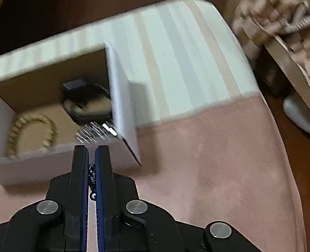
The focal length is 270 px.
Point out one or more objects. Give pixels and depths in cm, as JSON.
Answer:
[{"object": "checked blanket", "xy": [307, 32], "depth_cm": 61.6}, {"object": "box", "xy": [123, 101], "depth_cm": 25.9}]

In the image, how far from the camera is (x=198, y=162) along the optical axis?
27.5 cm

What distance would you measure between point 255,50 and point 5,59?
572 mm

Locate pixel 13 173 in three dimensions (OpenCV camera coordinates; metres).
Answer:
(-0.150, 0.056, 0.263)

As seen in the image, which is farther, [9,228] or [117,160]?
[117,160]

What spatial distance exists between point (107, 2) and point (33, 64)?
95.5cm

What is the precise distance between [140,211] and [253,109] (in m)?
0.241

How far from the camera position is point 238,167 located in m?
0.263

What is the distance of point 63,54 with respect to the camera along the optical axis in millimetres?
399

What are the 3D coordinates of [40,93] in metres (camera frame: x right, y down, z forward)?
(-0.150, -0.041, 0.329)

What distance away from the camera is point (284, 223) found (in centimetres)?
22.6

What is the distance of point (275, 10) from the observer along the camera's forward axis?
0.603 metres

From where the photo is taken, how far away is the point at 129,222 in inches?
3.16

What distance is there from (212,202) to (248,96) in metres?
0.125

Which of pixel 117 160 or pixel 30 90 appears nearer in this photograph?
pixel 117 160

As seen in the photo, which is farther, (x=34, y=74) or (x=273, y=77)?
(x=273, y=77)

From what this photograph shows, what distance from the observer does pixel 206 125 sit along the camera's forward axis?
0.961 ft

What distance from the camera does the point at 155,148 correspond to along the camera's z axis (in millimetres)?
292
